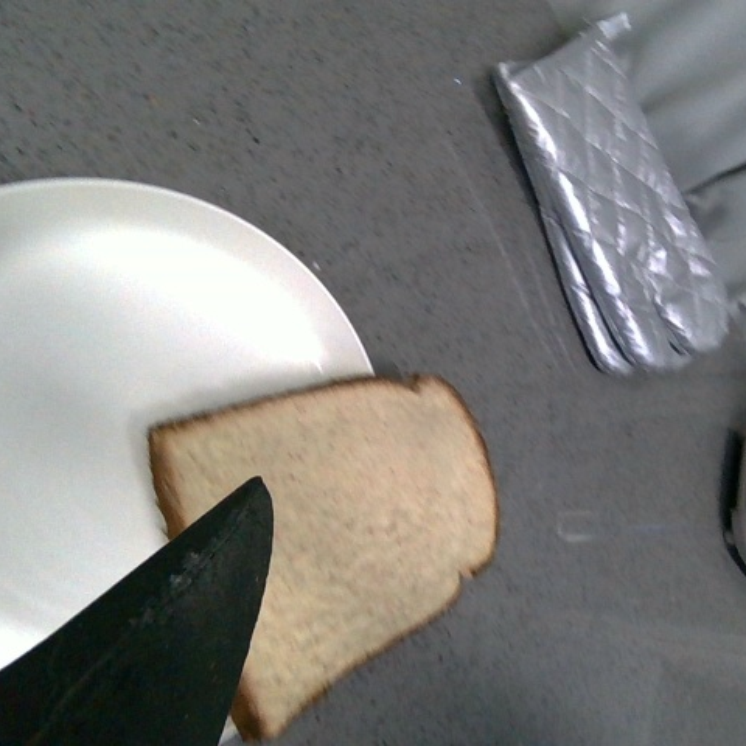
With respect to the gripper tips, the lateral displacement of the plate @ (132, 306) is 0.126 metres to the left.
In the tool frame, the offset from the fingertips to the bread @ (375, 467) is 0.047 metres to the left, 0.089 metres down and 0.123 metres forward.
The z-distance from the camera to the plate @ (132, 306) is 0.215 metres.
